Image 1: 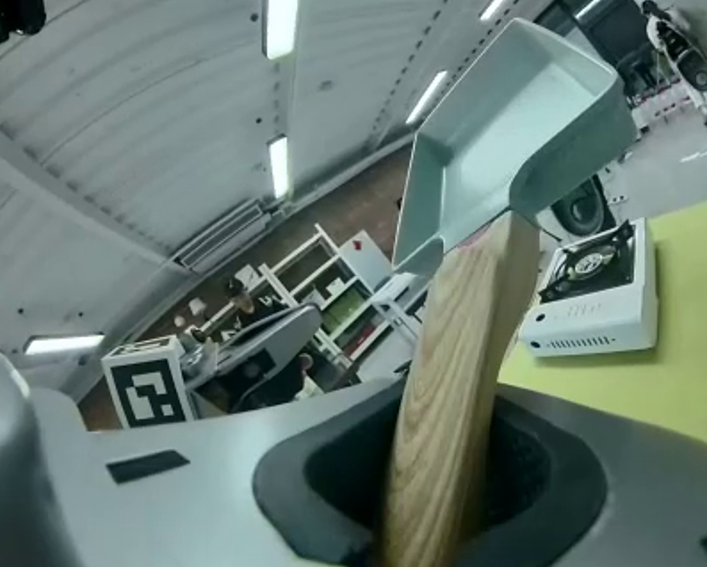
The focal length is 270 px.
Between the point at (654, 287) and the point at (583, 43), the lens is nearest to the point at (654, 287).
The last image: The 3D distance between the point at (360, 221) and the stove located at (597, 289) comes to 4.49 m.
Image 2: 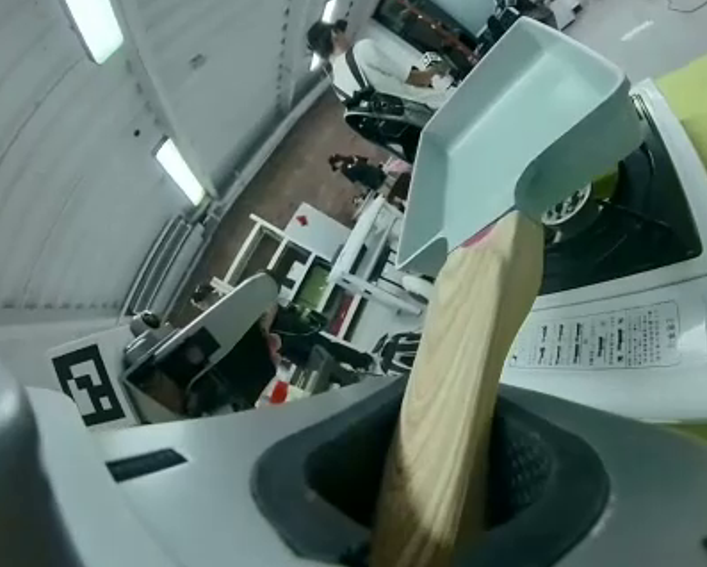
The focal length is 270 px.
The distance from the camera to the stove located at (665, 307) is 0.10 m.
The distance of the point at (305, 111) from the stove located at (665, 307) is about 5.30 m.
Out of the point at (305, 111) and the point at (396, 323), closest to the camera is the point at (396, 323).
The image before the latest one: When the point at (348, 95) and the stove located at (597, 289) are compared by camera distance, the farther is the point at (348, 95).
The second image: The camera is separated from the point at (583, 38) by 1.44 m.
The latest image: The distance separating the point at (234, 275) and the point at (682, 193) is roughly 4.11 m.
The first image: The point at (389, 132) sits 4.55 m from the camera.
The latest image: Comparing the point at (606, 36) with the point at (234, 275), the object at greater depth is the point at (234, 275).
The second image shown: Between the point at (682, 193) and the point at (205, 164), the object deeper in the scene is the point at (205, 164).
